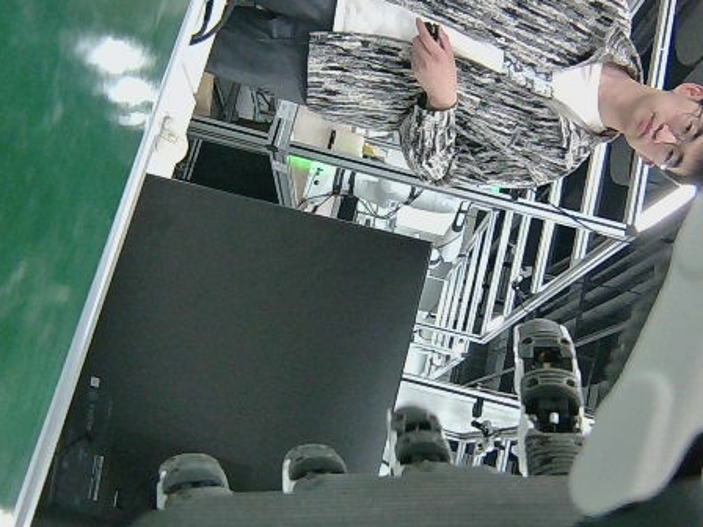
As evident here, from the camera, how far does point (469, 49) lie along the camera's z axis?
4.929ft

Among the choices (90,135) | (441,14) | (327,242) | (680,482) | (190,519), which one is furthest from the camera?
(441,14)

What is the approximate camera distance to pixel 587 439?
9.7cm

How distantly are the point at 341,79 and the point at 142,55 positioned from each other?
133.1cm

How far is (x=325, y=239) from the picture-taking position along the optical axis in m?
0.573

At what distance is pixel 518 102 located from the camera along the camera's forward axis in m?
1.550

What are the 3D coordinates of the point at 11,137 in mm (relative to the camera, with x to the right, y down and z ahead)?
(-81, -30, 177)

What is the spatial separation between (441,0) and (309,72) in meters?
0.305

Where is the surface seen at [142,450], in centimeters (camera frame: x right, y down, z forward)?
(-17.8, 16.0, 62.0)

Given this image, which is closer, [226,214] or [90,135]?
[90,135]

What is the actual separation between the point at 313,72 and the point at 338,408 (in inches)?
42.80

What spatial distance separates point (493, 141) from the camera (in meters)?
1.606

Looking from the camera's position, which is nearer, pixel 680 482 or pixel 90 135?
pixel 680 482

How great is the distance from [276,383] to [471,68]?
1.114 m

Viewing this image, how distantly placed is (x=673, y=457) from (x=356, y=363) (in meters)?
0.494

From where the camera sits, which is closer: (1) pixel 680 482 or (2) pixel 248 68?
(1) pixel 680 482

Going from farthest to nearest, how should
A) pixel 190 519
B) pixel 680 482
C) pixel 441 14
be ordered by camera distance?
pixel 441 14 → pixel 190 519 → pixel 680 482

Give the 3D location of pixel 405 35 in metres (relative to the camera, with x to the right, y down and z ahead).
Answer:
(0.112, -0.471, 1.519)

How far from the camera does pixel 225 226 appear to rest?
0.587 m

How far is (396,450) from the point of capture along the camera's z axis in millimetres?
231

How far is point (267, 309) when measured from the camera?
1.920ft

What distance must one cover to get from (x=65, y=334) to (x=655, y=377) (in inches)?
8.35

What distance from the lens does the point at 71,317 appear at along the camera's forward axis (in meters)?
0.253
